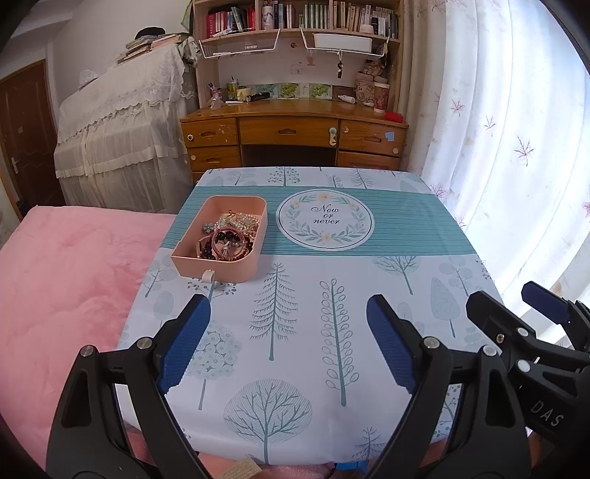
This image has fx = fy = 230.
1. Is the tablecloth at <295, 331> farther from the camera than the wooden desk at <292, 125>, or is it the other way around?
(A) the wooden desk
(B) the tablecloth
A
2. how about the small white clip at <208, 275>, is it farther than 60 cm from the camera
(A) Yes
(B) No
B
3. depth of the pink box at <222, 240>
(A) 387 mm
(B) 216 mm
A
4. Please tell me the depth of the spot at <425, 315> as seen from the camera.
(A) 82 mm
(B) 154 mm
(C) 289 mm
C
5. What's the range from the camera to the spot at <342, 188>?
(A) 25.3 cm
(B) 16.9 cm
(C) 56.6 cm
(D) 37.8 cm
C
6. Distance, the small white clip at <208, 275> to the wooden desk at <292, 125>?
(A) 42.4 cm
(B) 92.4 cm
B
